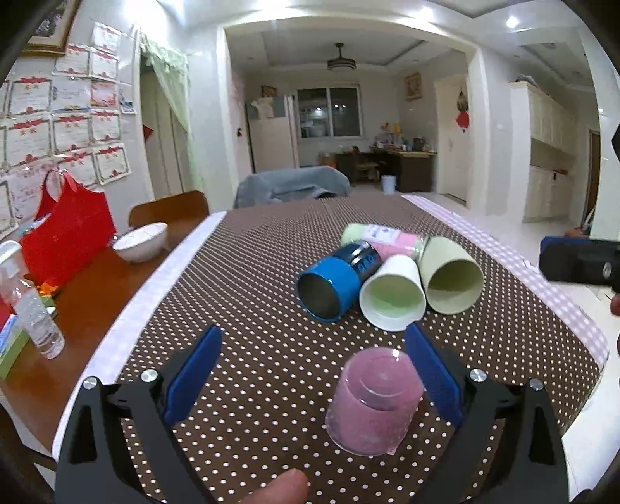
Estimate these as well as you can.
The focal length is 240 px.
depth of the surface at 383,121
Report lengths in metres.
4.211 m

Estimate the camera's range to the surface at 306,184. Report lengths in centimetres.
95.6 cm

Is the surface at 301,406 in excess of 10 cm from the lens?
yes

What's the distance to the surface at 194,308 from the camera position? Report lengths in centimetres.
28.4 cm

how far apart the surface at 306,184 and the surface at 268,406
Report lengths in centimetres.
90.2 cm

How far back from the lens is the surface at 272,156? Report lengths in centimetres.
348.4 cm

